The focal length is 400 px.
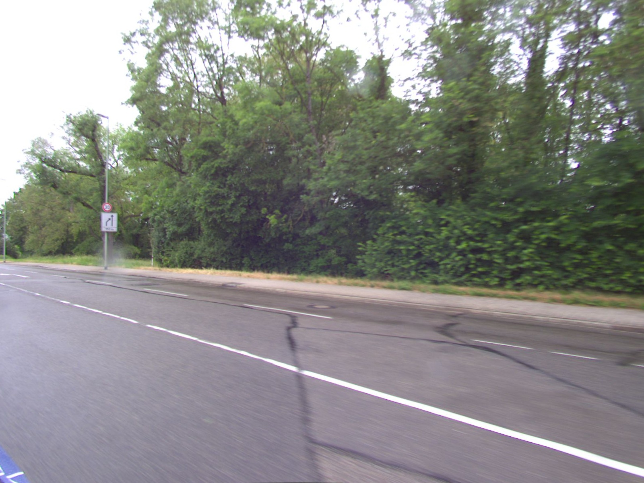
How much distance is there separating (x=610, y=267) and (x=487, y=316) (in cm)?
445

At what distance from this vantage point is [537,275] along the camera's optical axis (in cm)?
1218

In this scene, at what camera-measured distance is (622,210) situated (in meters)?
11.0

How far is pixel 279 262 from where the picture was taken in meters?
24.4

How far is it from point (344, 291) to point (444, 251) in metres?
3.72

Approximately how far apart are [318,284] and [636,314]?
9827 mm

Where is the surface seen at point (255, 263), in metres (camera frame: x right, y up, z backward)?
(-4.13, -1.34, -24.66)

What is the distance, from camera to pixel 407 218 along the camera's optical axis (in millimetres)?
15905

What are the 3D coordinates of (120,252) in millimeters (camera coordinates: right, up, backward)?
(-28820, -1558, -56021)

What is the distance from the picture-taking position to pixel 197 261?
2533 cm

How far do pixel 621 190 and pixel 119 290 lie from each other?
52.1 feet

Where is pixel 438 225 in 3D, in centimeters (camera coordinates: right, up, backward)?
(396, 55, -1404)

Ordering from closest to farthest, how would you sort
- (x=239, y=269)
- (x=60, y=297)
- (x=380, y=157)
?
(x=60, y=297)
(x=380, y=157)
(x=239, y=269)

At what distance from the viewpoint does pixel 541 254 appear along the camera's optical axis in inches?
476

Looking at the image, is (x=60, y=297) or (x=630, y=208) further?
(x=60, y=297)

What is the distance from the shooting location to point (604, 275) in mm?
11519

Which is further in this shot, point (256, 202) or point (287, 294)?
point (256, 202)

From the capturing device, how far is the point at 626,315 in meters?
9.12

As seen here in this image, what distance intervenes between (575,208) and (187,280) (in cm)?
1590

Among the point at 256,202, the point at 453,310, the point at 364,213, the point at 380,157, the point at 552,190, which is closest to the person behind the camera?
the point at 453,310

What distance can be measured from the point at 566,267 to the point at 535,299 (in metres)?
1.81

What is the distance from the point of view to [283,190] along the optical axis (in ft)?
80.8

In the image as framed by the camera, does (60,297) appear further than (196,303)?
Yes
